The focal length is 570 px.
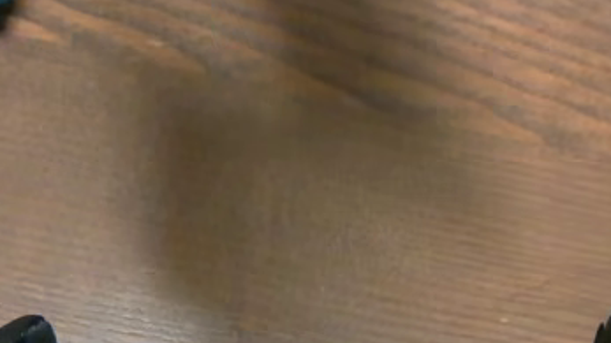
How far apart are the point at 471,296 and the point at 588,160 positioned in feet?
0.292

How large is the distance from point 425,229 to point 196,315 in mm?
102

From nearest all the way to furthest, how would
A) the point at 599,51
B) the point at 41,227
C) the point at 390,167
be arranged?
the point at 41,227 < the point at 390,167 < the point at 599,51

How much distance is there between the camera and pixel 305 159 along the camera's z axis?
0.249 meters

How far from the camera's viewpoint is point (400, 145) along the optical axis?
256 mm

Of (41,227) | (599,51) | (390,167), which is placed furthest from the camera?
(599,51)

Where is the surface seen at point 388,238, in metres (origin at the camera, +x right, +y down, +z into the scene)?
(0.036, 0.029, 0.247)

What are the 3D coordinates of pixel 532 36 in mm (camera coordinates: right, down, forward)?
(113, -67, 277)

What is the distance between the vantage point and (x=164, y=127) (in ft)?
0.800

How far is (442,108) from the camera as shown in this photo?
262 millimetres

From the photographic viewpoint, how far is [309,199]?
0.806ft

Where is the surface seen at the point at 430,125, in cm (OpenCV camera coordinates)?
(5.7, -2.1, 26.0)

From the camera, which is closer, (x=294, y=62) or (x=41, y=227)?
(x=41, y=227)

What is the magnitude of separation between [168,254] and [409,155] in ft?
0.366

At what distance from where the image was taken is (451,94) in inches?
10.41

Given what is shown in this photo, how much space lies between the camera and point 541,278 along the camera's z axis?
0.252 m

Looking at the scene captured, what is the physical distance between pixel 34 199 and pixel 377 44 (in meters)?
0.161

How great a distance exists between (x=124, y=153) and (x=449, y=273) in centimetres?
14.7

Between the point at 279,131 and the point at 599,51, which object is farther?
the point at 599,51

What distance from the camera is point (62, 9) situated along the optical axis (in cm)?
24.8

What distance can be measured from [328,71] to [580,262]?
0.144m

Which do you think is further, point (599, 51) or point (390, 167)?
point (599, 51)

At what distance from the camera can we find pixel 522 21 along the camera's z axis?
0.277 meters
